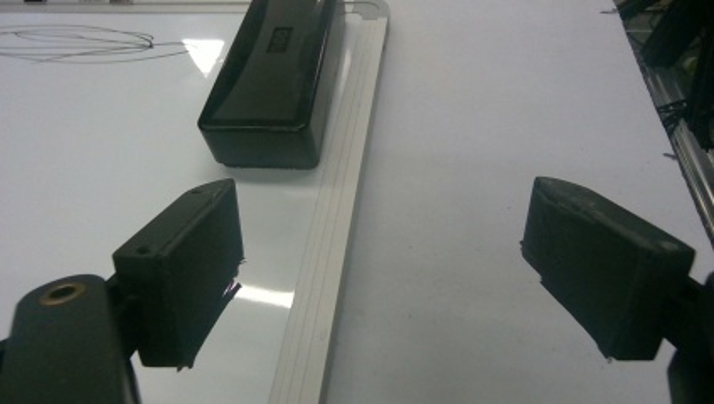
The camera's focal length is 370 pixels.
Q1. closer one? the point at 406,256 / the point at 150,192
A1. the point at 406,256

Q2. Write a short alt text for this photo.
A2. A robot gripper's two dark fingers reach over a white table and the edge of a glossy whiteboard with a black eraser on it.

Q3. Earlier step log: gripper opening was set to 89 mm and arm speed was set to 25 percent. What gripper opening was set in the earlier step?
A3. The gripper opening was set to 89 mm.

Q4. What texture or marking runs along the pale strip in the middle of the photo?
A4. Thin parallel lines run along its length.

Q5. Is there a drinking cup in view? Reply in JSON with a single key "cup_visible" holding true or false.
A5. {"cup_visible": false}

Q6. Please report the distance between the lens and the eraser @ 270,79. Answer in centimeters.
A6. 17.2 centimeters

Q7. For the point @ 337,228 and the point at 489,53, whose distance to the camera is larger?
A7. the point at 489,53

Q8. please estimate depth for the point at 553,256
Answer in centimeters.
A8. 8.6 centimeters

